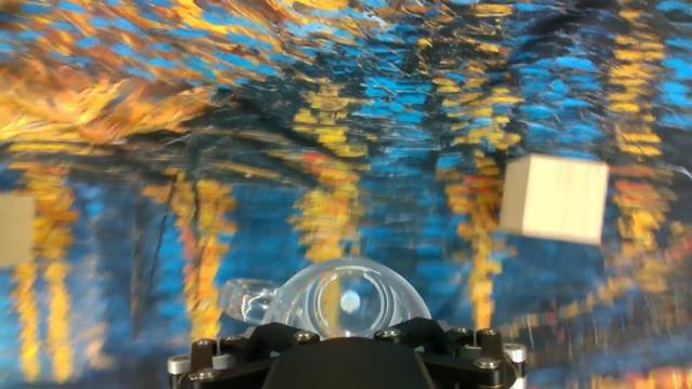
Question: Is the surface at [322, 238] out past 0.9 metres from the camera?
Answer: no

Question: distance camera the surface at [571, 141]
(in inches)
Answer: 16.9 inches

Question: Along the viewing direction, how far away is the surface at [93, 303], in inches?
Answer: 17.2 inches

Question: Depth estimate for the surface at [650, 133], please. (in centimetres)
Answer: 42.9 centimetres

